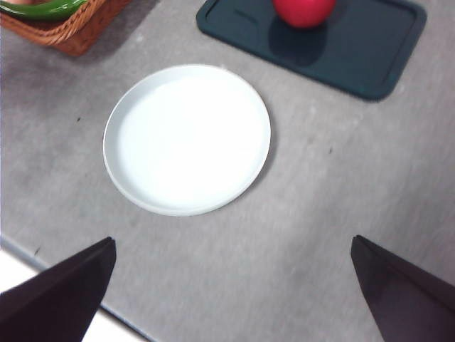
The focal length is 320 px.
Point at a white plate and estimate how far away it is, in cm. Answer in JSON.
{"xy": [186, 139], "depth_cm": 36.7}
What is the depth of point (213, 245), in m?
0.32
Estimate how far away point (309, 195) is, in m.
0.34
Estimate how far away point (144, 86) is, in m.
0.38
